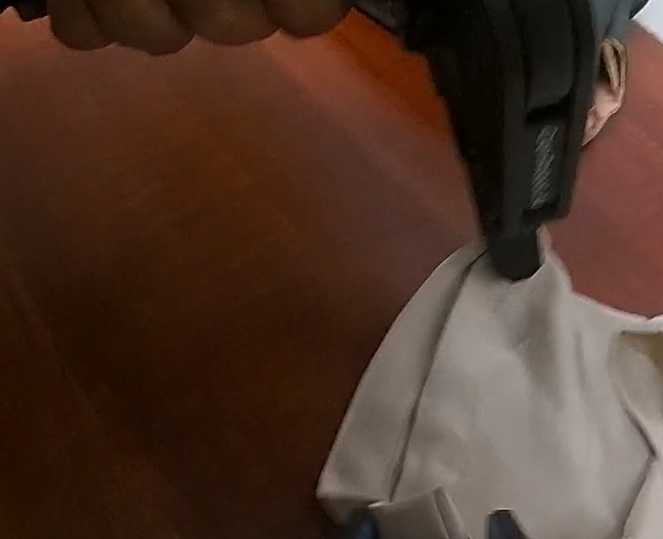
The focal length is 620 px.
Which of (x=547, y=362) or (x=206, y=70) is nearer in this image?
(x=547, y=362)

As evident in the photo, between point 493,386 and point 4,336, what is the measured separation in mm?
176

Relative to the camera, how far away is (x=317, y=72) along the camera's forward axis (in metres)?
0.338

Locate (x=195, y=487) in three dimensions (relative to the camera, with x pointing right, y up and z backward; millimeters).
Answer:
(-44, -67, -187)

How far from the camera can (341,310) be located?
0.781ft

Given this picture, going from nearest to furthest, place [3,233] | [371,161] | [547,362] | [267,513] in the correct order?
[267,513], [547,362], [3,233], [371,161]

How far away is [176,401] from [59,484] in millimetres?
49

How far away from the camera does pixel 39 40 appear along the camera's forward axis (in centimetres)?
33.4

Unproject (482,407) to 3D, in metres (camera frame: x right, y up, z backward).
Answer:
(0.047, -0.043, -0.190)

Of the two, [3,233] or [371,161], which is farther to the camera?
[371,161]

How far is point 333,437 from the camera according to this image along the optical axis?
20.4 centimetres

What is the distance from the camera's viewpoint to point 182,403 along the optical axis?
0.205 metres

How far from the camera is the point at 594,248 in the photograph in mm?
283

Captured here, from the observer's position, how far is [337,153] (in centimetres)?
29.5

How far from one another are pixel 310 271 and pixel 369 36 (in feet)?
0.637

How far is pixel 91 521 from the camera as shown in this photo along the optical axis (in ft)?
0.573

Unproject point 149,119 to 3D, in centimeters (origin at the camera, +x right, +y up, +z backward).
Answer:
(-9.0, 7.5, -29.5)

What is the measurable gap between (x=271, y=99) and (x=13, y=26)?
0.619 feet

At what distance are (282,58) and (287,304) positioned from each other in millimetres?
170

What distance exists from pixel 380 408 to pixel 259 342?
0.058 metres

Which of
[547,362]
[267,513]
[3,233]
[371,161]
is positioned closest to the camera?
[267,513]

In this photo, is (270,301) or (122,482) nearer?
(122,482)

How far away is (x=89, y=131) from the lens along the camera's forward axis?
0.285 metres
